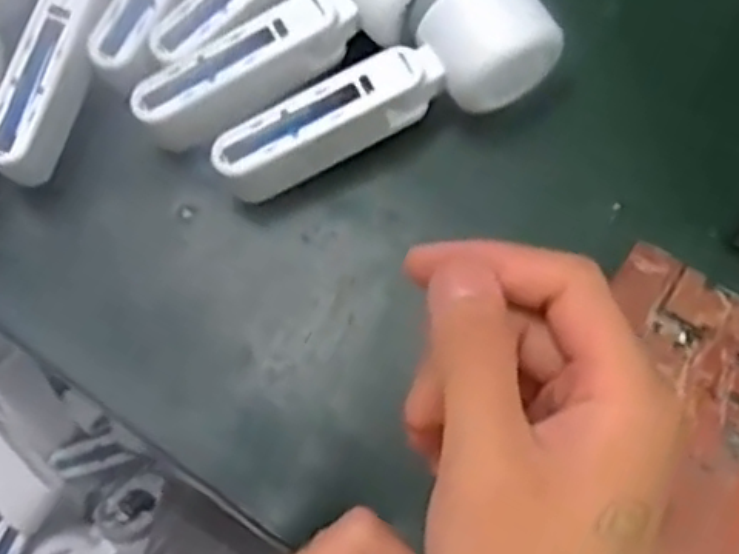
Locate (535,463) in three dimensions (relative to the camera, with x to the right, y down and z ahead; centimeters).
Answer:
(4.3, 4.8, 23.4)

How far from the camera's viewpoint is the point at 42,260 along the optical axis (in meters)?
0.438

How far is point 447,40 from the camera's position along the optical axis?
41.2cm

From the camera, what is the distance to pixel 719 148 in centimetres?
43.9

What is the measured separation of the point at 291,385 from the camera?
41.3cm

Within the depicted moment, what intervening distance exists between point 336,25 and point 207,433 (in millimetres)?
194

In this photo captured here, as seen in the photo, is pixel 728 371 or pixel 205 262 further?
pixel 205 262

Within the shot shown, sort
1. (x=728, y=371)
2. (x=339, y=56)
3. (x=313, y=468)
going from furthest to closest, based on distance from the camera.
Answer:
(x=339, y=56)
(x=313, y=468)
(x=728, y=371)

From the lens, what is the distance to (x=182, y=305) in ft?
1.381

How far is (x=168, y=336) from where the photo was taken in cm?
41.7

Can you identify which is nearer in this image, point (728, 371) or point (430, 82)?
point (728, 371)

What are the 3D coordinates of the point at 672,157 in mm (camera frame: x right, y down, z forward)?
(149, -59, 438)

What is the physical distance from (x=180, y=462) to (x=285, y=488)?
0.047 metres

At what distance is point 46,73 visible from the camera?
0.420 metres

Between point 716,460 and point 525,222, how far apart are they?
0.139 m

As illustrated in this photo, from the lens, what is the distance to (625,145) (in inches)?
17.28

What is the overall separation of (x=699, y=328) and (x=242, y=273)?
0.205 meters

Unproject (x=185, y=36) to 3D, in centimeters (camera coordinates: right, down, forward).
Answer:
(-8.4, -11.2, 42.7)

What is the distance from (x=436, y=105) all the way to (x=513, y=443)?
0.815 ft

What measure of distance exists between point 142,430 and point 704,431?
0.235 metres

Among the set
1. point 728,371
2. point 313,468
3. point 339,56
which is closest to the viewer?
point 728,371

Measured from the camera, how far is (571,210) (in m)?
0.430
